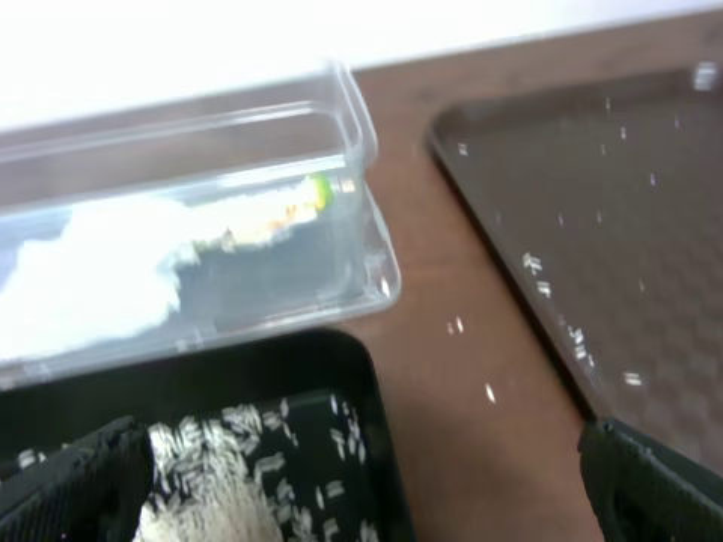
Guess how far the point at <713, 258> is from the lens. 28.5 centimetres
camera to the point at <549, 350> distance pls 25.4 centimetres
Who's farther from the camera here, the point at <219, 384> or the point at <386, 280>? the point at <386, 280>
